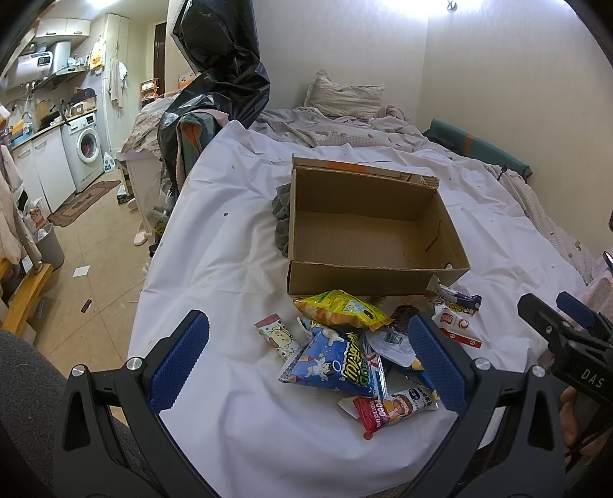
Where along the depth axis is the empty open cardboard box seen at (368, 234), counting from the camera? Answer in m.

0.447 meters

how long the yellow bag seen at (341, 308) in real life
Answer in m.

0.116 meters

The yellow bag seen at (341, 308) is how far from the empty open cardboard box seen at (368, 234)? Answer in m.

0.226 meters

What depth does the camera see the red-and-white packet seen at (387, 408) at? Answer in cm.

19.5 centimeters

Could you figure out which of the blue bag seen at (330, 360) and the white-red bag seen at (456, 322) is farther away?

the white-red bag

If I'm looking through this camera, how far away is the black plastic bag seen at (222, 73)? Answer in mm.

830 millimeters

